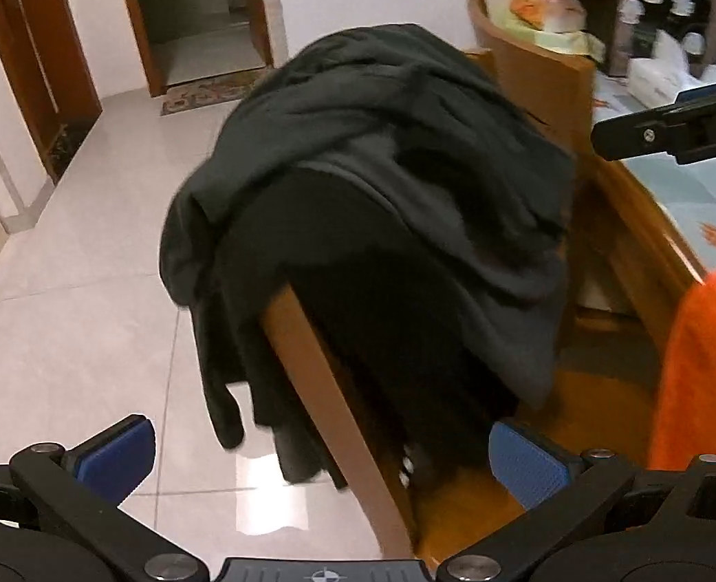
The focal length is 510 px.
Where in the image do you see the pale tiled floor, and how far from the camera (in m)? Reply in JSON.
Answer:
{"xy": [71, 311], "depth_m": 1.580}

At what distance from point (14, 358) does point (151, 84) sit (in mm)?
2001

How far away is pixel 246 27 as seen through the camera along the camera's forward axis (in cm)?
347.2

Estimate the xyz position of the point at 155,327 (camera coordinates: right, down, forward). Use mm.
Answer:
(-626, 112, 1502)

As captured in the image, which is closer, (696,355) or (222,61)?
(696,355)

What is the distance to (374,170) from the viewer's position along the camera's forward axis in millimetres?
355

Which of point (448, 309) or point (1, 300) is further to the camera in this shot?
point (1, 300)

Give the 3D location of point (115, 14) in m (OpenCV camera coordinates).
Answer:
(-1.385, -1.622, 2.430)

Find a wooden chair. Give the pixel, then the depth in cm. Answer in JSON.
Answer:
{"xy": [326, 401], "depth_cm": 37.6}

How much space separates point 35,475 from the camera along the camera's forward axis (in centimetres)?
7.5

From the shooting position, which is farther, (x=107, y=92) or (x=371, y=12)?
(x=107, y=92)

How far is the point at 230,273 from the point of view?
30.8 centimetres

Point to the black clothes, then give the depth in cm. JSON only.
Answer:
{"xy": [388, 201], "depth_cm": 35.1}

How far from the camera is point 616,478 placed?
0.275 ft

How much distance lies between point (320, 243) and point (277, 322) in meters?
0.061

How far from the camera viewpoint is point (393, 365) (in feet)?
1.244

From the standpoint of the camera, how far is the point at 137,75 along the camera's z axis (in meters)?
2.761

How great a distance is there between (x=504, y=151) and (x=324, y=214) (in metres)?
0.188

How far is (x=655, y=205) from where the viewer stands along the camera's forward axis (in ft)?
1.678

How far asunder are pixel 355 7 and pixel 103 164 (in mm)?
1927
